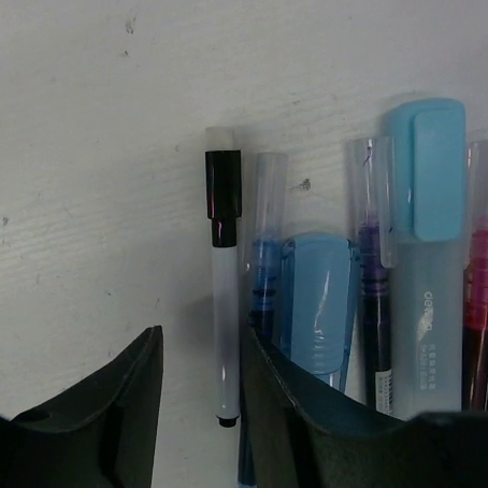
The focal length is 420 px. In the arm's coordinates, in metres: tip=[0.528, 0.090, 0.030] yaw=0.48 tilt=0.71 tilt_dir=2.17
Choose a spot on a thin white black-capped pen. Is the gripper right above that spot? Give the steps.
Thin white black-capped pen: at (225, 312)
Going straight down, the gripper lands at: (204, 306)
Gap right in the picture ~ 0.008 m
Gap up in the picture ~ -0.001 m
Picture right, in the arm's axes = (cos(yaw), sin(yaw)) = (cos(0.48), sin(0.48)) = (0.887, 0.462)
Picture up, in the arm's axes = (-sin(yaw), cos(yaw)) = (-0.462, 0.887)
Move = gap right * picture right + gap up * picture up = 0.008 * (0.887, 0.462) + (-0.001) * (-0.462, 0.887) = (0.008, 0.003) m
Goal = tip + move = (0.528, 0.090) + (0.008, 0.003) = (0.536, 0.093) m
Distance to move = sqrt(0.008**2 + 0.003**2) = 0.009 m
Lined up (within 0.02 m)? 0.009 < 0.02, so yes
